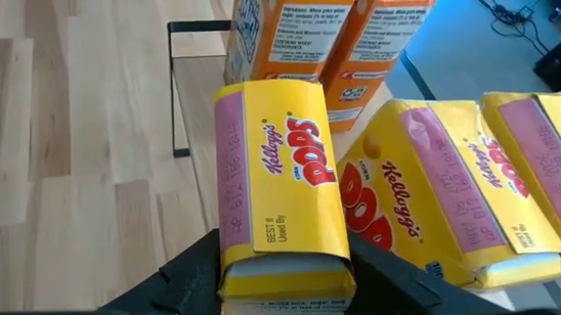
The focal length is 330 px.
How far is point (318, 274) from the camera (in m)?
0.085
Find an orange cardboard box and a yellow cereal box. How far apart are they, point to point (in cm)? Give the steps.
Orange cardboard box: pixel (384, 20), depth: about 17.4 cm
Yellow cereal box: pixel (439, 204), depth: about 10.6 cm
Offset across the image: about 9.3 cm
Depth offset = 17.4 - 10.6 = 6.8 cm
Straight-line distance = sqrt(offset across the image^2 + depth offset^2) = sqrt(9.3^2 + 6.8^2) = 11.5 cm
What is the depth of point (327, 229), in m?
0.085
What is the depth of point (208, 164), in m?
0.241
